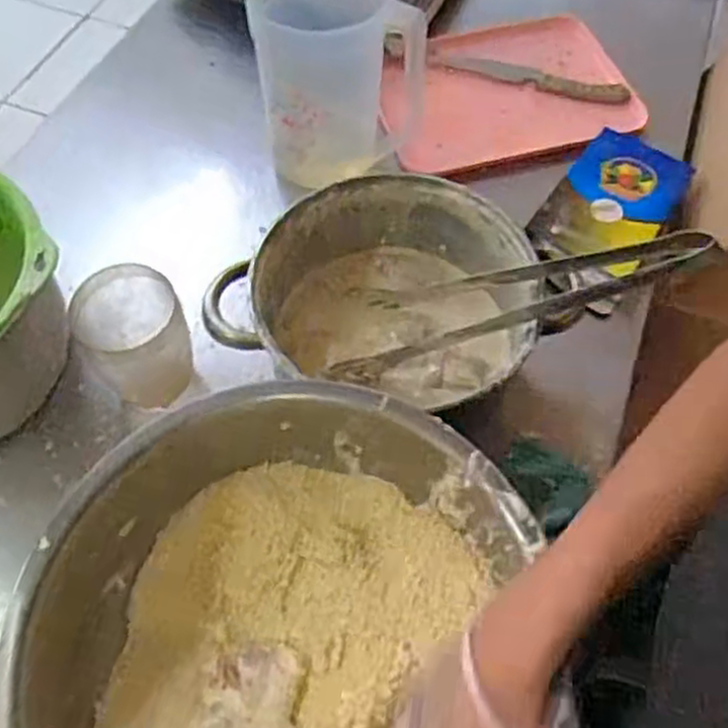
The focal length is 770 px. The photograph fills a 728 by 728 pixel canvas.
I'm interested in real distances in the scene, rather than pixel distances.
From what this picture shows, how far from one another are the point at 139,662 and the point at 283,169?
1.573 feet

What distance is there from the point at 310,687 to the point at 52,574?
186mm

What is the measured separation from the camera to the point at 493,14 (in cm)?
112.4

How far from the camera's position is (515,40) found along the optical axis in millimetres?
923

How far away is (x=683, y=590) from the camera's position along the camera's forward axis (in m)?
0.397

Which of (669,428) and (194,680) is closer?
(669,428)

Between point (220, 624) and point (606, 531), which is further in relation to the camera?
point (220, 624)

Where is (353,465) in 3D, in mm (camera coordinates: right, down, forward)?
(-9, 79, 620)

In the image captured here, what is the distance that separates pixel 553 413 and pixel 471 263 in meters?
0.192

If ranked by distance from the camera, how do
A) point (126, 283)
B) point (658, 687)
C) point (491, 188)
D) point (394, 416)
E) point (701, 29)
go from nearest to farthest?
point (658, 687) < point (394, 416) < point (126, 283) < point (491, 188) < point (701, 29)

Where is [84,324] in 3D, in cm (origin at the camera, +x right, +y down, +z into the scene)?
(-24.1, -3.5, 66.2)

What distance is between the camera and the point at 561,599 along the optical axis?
1.460ft

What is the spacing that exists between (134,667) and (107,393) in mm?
236

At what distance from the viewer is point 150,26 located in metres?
0.951

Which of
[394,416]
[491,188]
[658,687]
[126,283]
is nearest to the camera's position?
[658,687]

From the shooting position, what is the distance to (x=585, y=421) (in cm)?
81.0

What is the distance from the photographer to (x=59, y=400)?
0.687m

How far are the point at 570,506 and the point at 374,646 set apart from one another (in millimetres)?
199

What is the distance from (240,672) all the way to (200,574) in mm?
82

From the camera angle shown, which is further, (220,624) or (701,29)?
(701,29)

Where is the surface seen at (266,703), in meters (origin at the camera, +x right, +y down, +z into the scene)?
(-0.065, 0.225, 0.539)

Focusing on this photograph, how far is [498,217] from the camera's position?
0.656m

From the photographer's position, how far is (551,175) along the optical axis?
849mm
